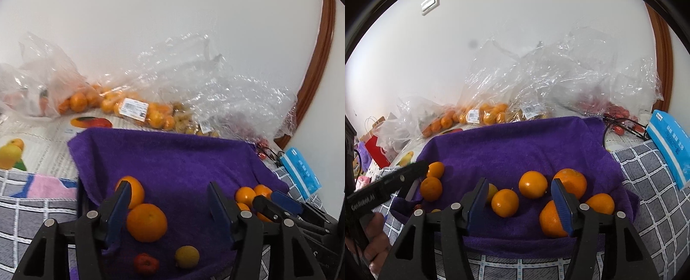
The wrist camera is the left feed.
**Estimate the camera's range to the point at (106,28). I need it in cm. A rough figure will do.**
The camera is 26 centimeters from the point at (106,28).

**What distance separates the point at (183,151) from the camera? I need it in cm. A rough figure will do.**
Depth: 27 centimeters.

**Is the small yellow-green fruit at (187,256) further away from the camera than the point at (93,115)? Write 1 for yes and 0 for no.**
0

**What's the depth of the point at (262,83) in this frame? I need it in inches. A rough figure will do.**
Estimated at 10 inches.

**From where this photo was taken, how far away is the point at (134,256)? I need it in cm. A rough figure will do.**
12 centimeters, roughly.

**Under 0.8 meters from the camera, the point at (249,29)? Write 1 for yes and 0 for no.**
1

